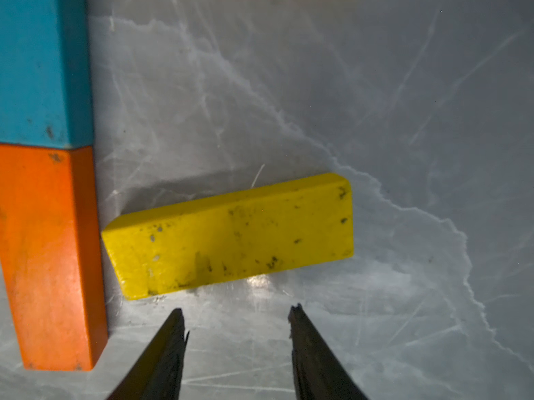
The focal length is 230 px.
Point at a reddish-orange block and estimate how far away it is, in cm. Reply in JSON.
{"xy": [39, 183], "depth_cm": 7.7}
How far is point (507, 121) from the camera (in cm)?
9.2
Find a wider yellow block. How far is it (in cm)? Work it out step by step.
Location: (278, 227)
Edge pixels: (111, 260), (351, 212)
Size in pixels = √((351 - 111)² + (260 - 212)²) = 245 px
Real size ≈ 9.0 cm
Depth = focal length × real size / size in pixels = 230 × 9.0 / 245 = 8.4 cm
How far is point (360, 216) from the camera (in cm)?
10.1
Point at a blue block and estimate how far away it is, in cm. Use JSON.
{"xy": [21, 32], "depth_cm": 6.5}
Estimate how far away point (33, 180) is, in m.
0.08
